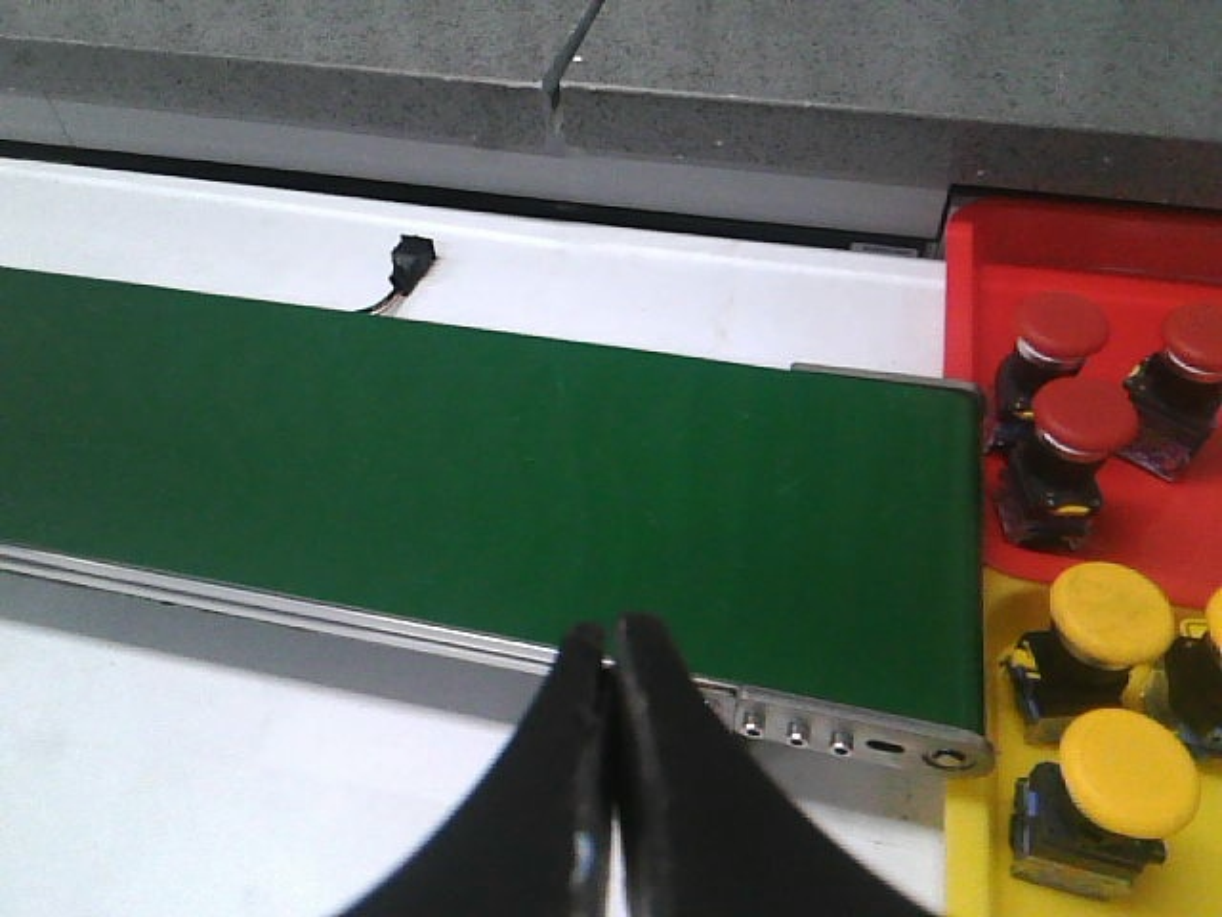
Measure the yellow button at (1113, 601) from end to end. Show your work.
Real size ≈ 3.5 cm
Edges: (1113, 564), (1113, 665)
Size in pixels = 665 - 564 = 101 px
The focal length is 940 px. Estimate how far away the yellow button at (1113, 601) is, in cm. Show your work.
Depth = focal length · real size / size in pixels = 940 · 3.5 / 101 = 32.6 cm
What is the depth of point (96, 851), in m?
0.356
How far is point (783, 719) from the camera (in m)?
0.311
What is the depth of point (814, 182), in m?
0.540
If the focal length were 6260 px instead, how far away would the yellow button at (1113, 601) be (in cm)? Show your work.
Depth = focal length · real size / size in pixels = 6260 · 3.5 / 101 = 216.9 cm
